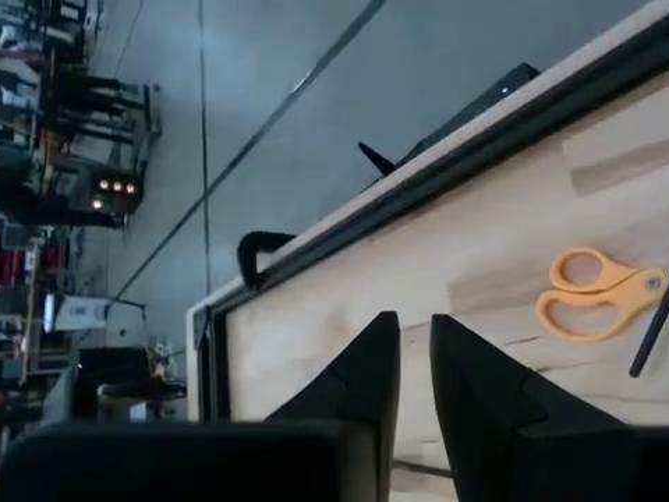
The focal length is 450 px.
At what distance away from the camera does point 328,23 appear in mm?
2232

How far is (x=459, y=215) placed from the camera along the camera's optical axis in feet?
1.14

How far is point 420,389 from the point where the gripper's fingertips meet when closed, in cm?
28.0

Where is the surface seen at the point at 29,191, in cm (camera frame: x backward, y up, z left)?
(-423.8, 52.6, 269.3)

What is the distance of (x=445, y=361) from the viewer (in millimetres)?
86

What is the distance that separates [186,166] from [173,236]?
58.4 centimetres

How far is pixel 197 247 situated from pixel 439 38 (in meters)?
2.36

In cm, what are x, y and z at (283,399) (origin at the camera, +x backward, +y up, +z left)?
(-54.2, -17.6, 5.9)

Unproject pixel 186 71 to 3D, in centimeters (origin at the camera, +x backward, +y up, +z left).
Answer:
(-406.5, 156.3, 128.4)

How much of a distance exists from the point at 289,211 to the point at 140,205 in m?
3.20

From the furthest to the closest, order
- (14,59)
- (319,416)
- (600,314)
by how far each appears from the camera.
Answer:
1. (14,59)
2. (600,314)
3. (319,416)

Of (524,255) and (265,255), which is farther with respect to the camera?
(265,255)

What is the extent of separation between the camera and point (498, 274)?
315 mm

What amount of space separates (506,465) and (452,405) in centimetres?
2.4

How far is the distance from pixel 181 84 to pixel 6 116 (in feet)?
4.56

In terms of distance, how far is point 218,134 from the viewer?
3310 millimetres

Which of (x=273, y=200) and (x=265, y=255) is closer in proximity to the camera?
(x=265, y=255)

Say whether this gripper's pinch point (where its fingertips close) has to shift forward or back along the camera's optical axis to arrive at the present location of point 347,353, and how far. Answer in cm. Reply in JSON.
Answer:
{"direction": "back", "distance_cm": 2.6}

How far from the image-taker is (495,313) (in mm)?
314

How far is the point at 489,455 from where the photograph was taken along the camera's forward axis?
0.07m

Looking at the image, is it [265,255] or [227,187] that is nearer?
[265,255]

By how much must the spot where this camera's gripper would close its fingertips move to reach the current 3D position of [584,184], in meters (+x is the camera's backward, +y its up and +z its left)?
(-0.161, 0.060, -0.136)

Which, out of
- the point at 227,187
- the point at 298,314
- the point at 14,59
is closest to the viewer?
the point at 298,314

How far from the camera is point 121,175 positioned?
4.68m

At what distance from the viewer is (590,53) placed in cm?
26.3

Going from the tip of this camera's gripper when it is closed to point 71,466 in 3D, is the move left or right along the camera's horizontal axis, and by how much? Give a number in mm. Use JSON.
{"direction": "left", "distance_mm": 40}

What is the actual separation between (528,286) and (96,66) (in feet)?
20.27
